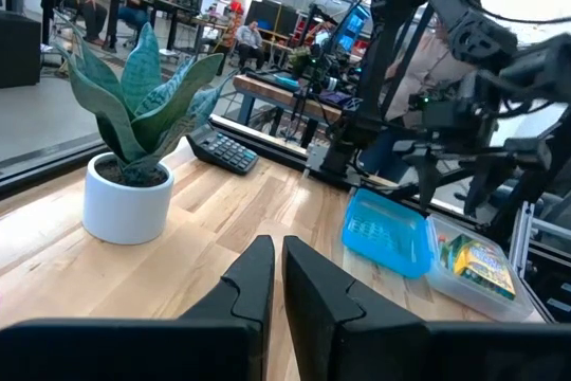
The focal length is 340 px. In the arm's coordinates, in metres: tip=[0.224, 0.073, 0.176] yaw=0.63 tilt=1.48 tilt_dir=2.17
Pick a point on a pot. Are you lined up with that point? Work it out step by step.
Pot: pixel (124, 210)
Spot straight below the gripper: below the image
Error right in the image ≈ -0.113 m
Error up in the image ≈ 0.238 m
Image right, in the arm's axes = (cos(yaw), sin(yaw)) = (cos(0.63), sin(0.63)) = (0.808, 0.589)
Image up, in the arm's axes = (-sin(yaw), cos(yaw)) = (-0.589, 0.808)
Move = error right · image right + error up · image up = -0.113 · (0.808, 0.589) + 0.238 · (-0.589, 0.808) = (-0.231, 0.126) m
New position = tip + move = (0.224, 0.073) + (-0.231, 0.126) = (-0.007, 0.199) m
Length of the move = √((-0.231)² + 0.126²) = 0.263 m
Lined up (within 0.02 m)? 0.263 ≥ 0.02, so no
